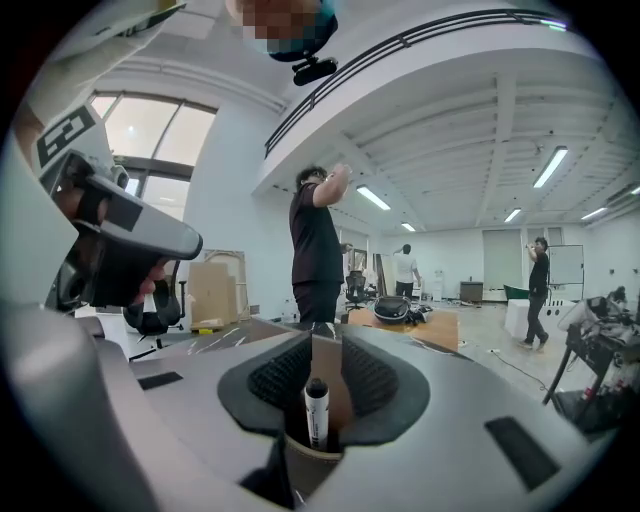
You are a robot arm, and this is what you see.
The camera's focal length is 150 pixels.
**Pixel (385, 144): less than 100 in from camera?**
Yes

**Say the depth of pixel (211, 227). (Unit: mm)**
About 2308 mm.

